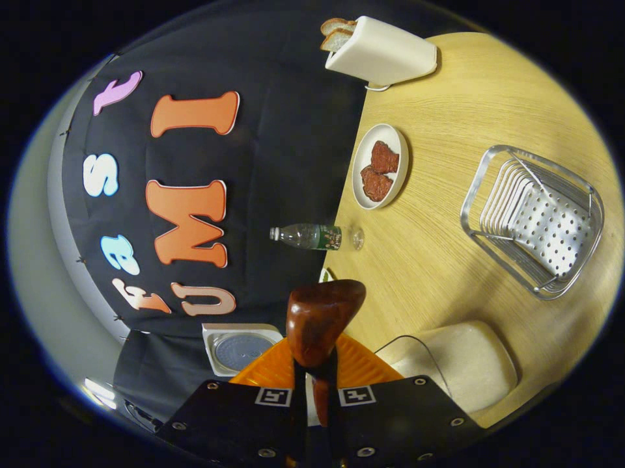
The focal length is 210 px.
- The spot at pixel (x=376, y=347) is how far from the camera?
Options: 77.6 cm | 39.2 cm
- 39.2 cm
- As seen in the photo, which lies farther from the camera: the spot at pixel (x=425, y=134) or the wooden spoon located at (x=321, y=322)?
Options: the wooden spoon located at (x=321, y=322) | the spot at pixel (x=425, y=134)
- the spot at pixel (x=425, y=134)
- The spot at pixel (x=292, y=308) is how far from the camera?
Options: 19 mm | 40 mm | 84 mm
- 84 mm
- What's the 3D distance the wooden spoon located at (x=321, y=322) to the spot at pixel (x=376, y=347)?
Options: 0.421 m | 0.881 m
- 0.421 m
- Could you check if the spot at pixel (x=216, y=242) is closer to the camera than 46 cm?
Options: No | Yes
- No
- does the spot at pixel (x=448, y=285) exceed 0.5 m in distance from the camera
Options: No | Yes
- No
